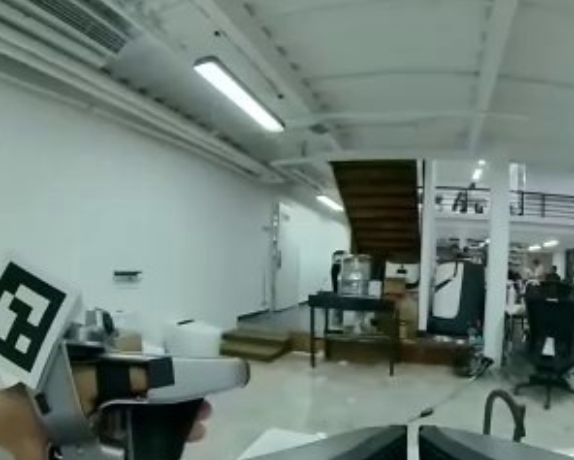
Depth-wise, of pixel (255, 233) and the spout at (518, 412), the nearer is the spout at (518, 412).
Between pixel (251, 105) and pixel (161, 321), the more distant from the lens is pixel (161, 321).
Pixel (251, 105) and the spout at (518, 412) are 2.74 m apart.
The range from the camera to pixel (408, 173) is 3.90 m.
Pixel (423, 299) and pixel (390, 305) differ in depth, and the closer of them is pixel (390, 305).
